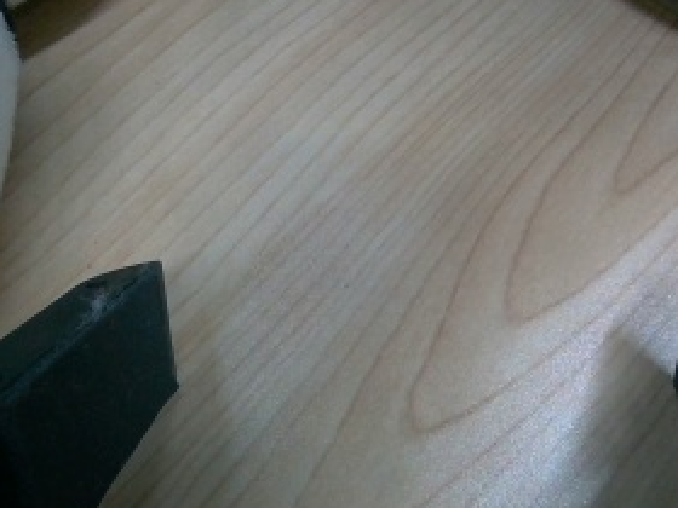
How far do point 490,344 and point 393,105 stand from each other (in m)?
0.06

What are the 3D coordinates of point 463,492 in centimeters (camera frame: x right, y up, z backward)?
(2.1, -4.0, -8.6)

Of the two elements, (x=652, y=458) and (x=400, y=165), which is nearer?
(x=652, y=458)

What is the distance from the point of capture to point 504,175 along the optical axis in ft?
0.37

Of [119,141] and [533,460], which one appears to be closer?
[533,460]

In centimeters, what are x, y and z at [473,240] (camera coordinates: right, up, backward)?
(2.8, 0.3, -10.6)

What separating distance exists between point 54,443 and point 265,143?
7.7 cm

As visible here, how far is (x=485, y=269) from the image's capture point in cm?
10.3

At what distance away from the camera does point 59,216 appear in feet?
0.38

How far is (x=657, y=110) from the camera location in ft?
0.39

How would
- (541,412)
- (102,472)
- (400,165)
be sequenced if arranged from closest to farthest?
(102,472)
(541,412)
(400,165)

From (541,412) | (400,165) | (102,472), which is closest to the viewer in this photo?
(102,472)

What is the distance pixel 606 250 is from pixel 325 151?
0.207ft

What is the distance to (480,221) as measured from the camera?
108 millimetres

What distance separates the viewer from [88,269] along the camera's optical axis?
0.11 meters

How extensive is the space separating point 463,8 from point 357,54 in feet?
0.11

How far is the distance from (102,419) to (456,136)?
0.292ft

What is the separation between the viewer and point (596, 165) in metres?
0.11

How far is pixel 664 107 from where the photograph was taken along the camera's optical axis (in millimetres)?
119

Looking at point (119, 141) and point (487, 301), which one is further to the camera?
point (119, 141)

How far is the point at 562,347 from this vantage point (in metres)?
0.10

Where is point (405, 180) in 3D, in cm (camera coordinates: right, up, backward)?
(1.5, 1.6, -11.4)

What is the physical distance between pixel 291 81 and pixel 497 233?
61 mm
